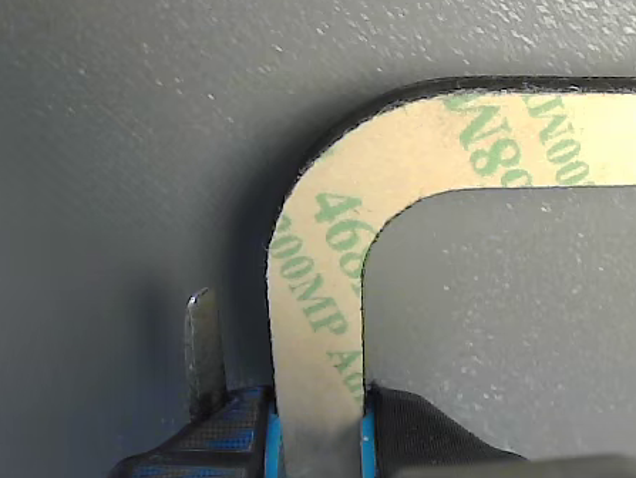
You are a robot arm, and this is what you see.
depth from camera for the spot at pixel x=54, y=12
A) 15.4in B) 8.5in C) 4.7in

C

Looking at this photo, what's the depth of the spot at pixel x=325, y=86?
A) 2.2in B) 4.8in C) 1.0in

B

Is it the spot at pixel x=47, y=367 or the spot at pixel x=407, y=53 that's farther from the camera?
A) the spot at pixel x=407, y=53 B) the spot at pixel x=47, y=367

B

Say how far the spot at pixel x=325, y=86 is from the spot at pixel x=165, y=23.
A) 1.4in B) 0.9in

B

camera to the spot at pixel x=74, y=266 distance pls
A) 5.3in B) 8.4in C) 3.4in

A

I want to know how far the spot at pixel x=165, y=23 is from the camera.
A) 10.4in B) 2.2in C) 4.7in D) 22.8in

C

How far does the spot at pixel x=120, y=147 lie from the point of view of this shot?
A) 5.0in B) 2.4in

A

